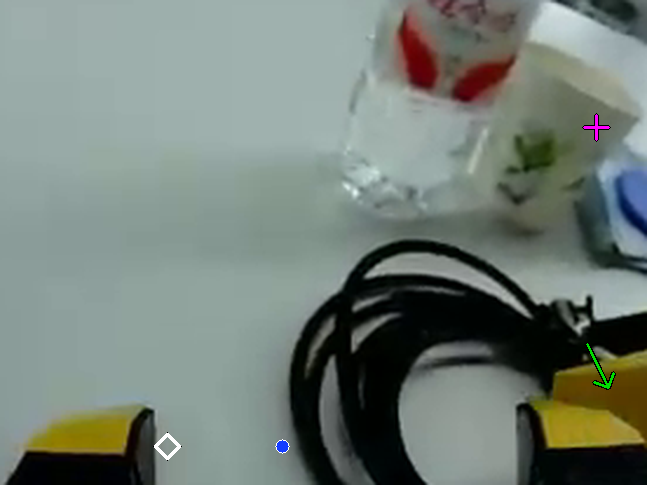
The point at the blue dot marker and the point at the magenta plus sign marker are 7.2 in apart.
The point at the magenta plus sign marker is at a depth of 7.7 in.
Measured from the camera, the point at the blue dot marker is 5.3 in away.
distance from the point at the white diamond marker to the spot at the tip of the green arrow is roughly 4.6 in
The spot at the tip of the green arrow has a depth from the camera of 4.3 in.
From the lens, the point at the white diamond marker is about 4.9 in away.
